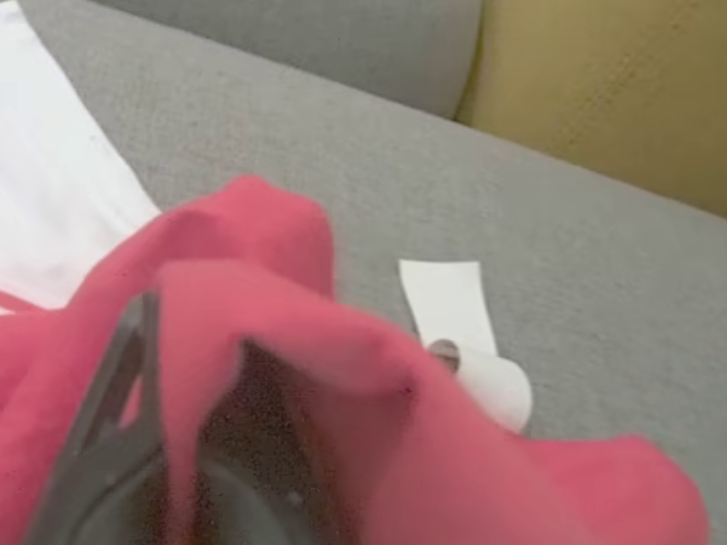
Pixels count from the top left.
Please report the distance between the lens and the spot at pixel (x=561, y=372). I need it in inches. 10.9
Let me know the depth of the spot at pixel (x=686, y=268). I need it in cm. 35.4
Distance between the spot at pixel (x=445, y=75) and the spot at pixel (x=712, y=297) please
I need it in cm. 23.0
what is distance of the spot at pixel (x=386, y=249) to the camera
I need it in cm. 27.6
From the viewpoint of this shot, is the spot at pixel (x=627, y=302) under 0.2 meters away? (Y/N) N
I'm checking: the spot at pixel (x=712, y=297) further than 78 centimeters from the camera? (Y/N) N
